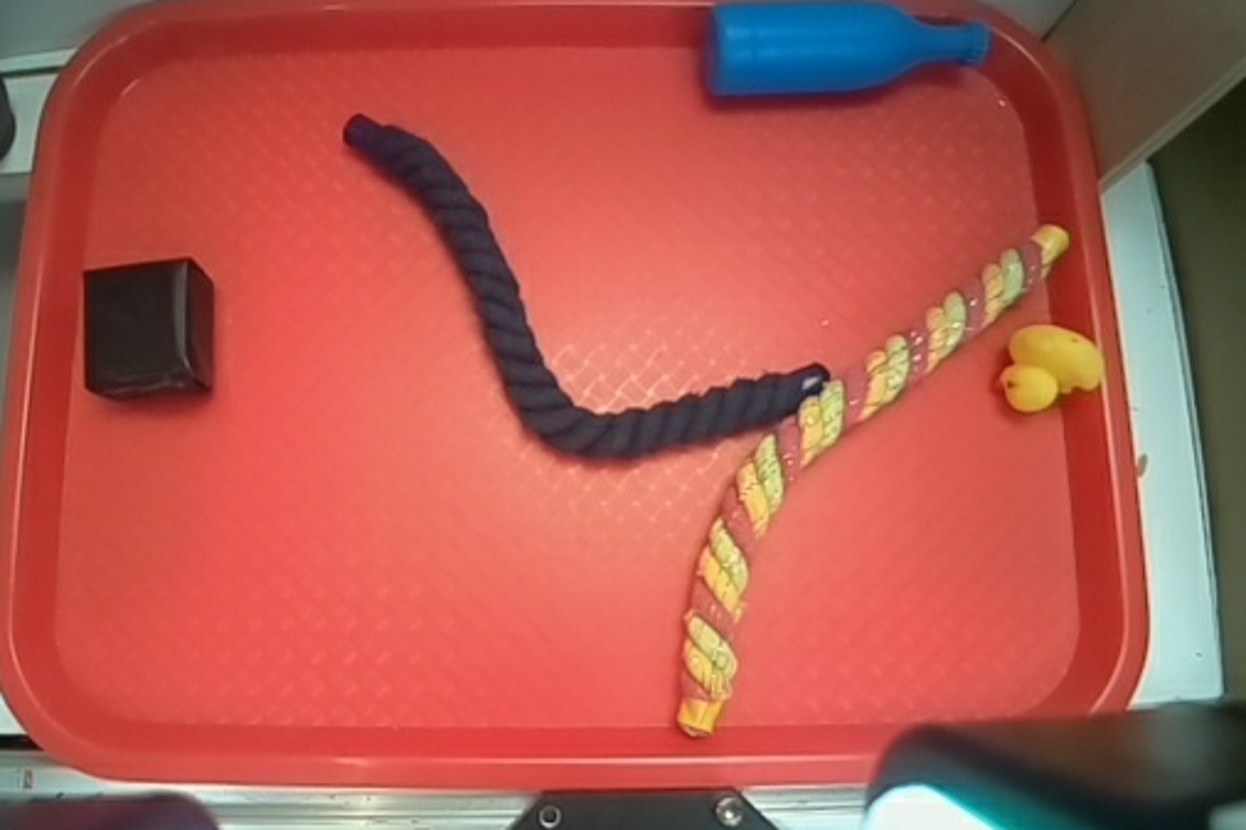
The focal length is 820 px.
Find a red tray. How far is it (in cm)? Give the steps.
Pixel: (316, 607)
Edges: (9, 393), (1124, 383)
Size in pixels = sqrt((1124 - 9)^2 + (393 - 383)^2) = 1115 px
Real size ≈ 40.4 cm
Depth = focal length * real size / size in pixels = 820 * 40.4 / 1115 = 29.7 cm
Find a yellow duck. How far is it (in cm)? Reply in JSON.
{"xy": [1045, 370], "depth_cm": 28.5}
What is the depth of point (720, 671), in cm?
27.8
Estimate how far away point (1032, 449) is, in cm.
30.1
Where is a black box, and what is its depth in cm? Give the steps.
Pixel: (148, 326)
Edges: (148, 264), (148, 395)
Size in pixels = 395 - 264 = 131 px
Real size ≈ 4.6 cm
Depth = focal length * real size / size in pixels = 820 * 4.6 / 131 = 28.8 cm
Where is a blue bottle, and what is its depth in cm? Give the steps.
Pixel: (828, 45)
Edges: (848, 1), (848, 92)
Size in pixels = 92 - 1 = 91 px
Real size ≈ 3.3 cm
Depth = focal length * real size / size in pixels = 820 * 3.3 / 91 = 29.7 cm
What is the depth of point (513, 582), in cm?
29.1
